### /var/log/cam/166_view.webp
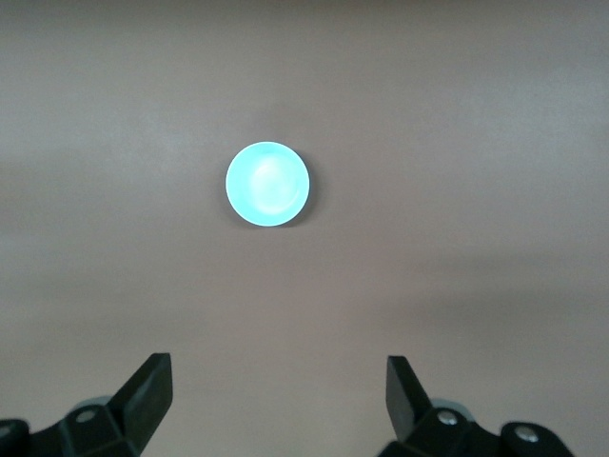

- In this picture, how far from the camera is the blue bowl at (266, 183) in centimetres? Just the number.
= 56.5
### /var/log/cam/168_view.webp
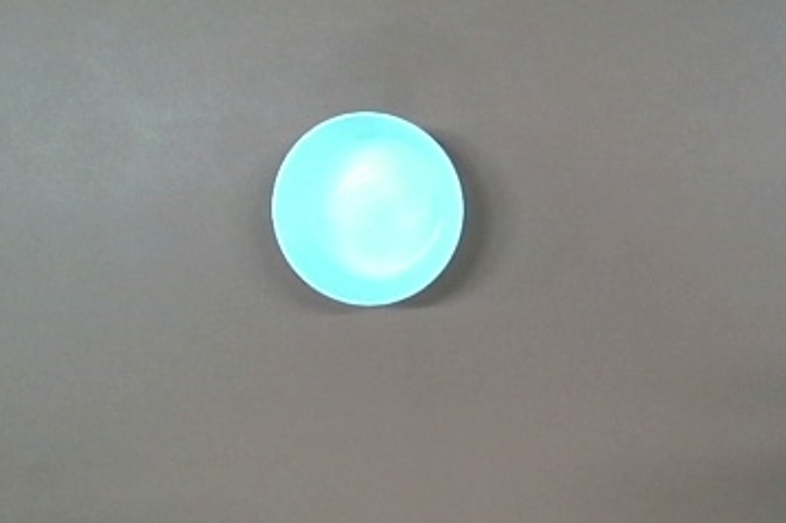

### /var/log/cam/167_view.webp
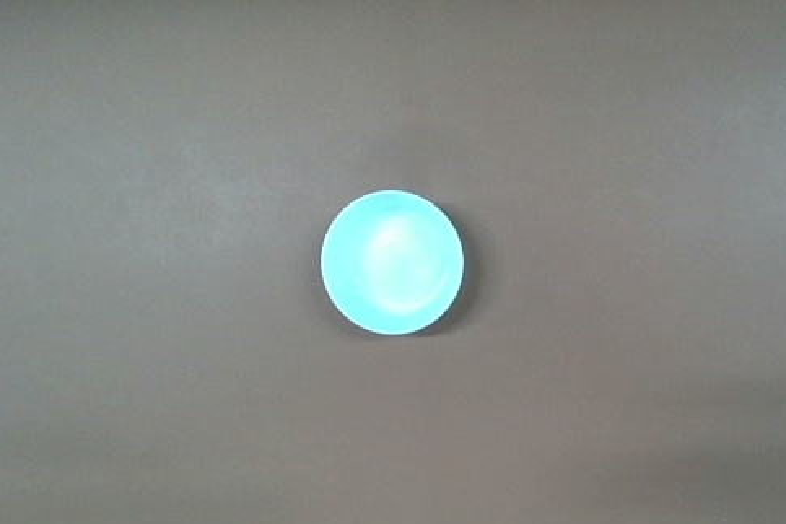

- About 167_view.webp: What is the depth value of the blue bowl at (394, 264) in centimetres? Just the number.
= 56.6
